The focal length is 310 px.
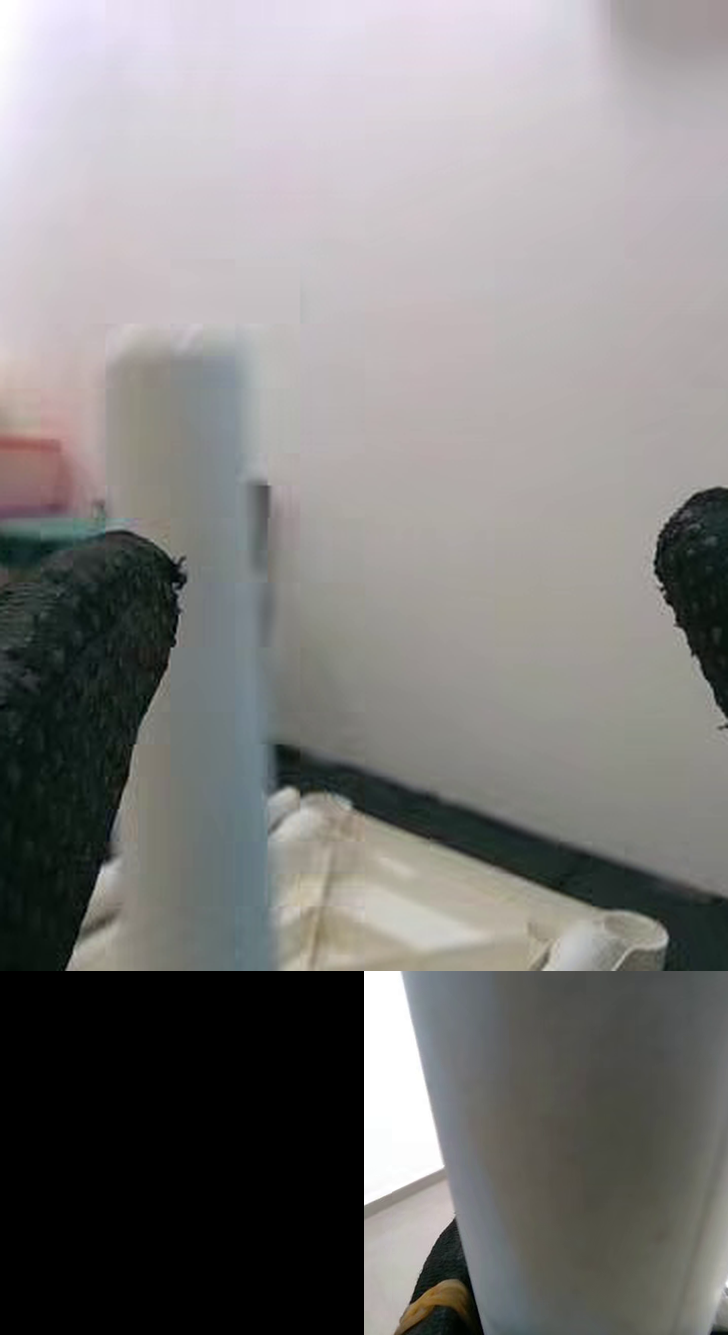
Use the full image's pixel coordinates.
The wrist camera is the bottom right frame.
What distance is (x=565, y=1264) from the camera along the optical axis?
0.056 metres

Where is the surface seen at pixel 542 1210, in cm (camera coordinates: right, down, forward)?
(-0.1, 1.0, 5.2)

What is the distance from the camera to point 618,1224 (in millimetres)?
52

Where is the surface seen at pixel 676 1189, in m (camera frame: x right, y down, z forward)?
(0.021, 0.006, 0.051)

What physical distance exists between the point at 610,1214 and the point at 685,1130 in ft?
0.058

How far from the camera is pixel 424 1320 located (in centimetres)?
6.1

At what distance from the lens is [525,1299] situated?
6.2 centimetres

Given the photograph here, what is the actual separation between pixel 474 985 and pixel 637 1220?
0.143 feet

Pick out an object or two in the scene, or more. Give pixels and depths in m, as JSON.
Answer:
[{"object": "leg", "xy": [597, 1153], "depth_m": 0.047}]

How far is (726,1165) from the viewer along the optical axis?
0.178 ft

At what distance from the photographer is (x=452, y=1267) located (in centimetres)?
6.7

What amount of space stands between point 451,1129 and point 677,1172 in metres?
0.038

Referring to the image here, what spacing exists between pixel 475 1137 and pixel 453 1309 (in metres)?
0.038

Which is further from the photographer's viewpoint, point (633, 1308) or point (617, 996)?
point (633, 1308)

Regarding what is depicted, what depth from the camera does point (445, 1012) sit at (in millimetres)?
44

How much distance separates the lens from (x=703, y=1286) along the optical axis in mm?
63
